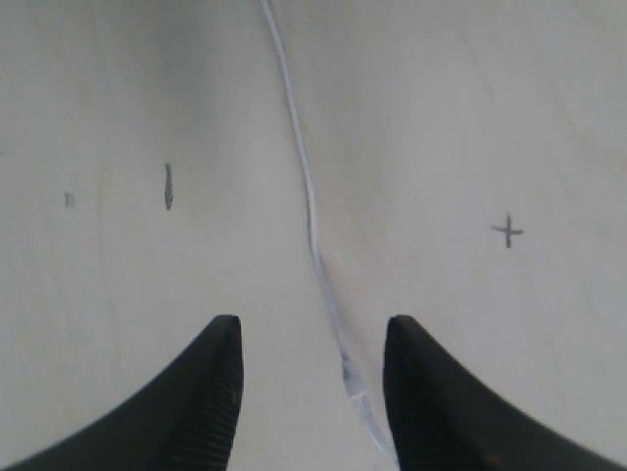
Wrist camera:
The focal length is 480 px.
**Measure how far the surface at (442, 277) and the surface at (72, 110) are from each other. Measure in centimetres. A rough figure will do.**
13 centimeters.

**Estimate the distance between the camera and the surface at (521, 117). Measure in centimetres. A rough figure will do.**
15 centimeters.

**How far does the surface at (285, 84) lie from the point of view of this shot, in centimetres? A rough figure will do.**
15 centimeters.

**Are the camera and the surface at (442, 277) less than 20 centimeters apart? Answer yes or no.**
Yes.

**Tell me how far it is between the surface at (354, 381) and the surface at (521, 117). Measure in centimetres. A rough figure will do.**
10 centimeters.

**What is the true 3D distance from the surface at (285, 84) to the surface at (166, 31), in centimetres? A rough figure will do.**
4 centimeters.

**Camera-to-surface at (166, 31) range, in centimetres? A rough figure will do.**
15 centimeters.

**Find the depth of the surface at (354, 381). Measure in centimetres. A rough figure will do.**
16 centimeters.

